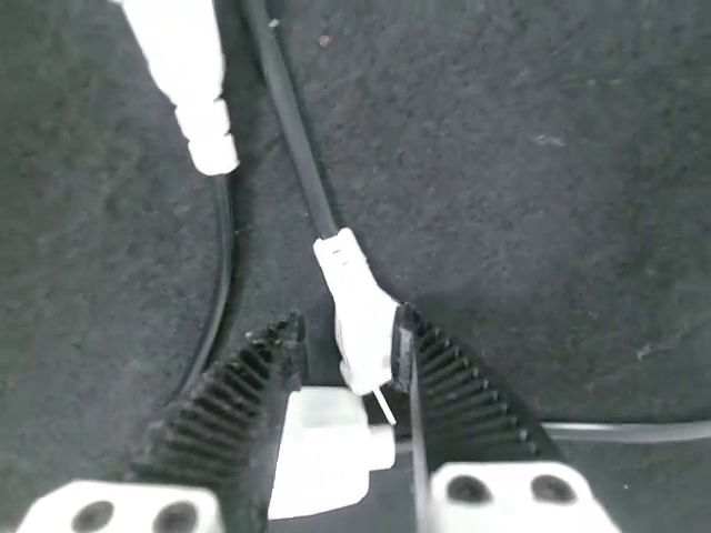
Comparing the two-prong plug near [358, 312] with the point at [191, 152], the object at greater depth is the two-prong plug near [358, 312].
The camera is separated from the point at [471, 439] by 8.7 centimetres.
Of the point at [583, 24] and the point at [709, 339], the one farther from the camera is the point at [709, 339].
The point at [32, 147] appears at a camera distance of 11.1 centimetres.
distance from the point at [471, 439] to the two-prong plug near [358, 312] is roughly 4.6 centimetres
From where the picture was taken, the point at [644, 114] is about 10.9 centimetres away.
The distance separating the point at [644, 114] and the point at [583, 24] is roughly 2.4 centimetres.
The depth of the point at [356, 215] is 11.9 centimetres.
